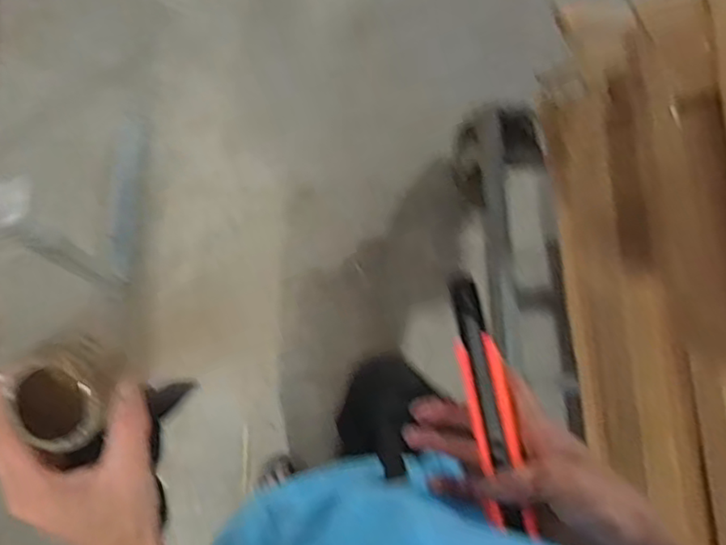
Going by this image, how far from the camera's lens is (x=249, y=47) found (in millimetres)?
1520

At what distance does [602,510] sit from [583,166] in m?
0.802

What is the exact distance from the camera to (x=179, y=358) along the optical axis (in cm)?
138.5

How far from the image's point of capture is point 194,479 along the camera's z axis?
133.2cm

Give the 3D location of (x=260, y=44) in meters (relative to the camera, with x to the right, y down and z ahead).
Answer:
(-0.252, -0.553, 1.521)

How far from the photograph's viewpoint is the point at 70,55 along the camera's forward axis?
1.404 meters

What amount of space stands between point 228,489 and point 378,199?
71.5 cm

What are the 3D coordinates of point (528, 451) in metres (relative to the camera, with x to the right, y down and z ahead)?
(0.106, 0.120, 0.462)

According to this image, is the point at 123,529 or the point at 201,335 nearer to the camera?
the point at 123,529

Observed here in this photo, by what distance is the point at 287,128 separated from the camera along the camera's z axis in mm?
1494

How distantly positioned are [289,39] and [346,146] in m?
0.307

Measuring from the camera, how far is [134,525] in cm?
36.8

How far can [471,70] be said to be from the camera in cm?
143.9

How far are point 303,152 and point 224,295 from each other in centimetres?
37.9

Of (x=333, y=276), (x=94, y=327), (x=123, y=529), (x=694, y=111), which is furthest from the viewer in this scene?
(x=333, y=276)

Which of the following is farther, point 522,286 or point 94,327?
point 522,286

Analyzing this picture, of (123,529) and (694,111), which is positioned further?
(694,111)

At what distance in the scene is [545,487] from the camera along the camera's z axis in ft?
1.409

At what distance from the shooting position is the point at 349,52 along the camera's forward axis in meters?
1.511

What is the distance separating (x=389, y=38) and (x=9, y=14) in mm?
897

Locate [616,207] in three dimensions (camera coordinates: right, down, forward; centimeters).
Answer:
(36.6, -9.9, 104.4)

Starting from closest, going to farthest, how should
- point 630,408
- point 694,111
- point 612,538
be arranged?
1. point 612,538
2. point 694,111
3. point 630,408

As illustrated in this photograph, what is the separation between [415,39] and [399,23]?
6.8cm
